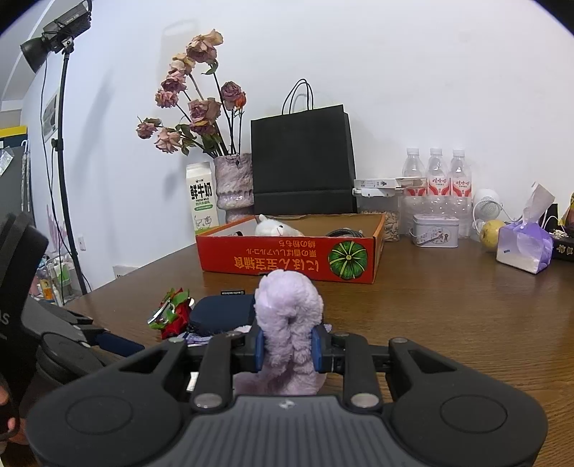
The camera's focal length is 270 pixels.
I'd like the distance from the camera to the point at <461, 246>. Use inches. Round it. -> 20 inches
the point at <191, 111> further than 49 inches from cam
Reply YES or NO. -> NO
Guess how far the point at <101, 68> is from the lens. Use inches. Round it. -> 35 inches
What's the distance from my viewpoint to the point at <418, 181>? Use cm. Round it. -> 52 centimetres
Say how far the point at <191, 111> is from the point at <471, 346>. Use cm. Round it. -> 70 centimetres
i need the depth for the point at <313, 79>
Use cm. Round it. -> 62 centimetres
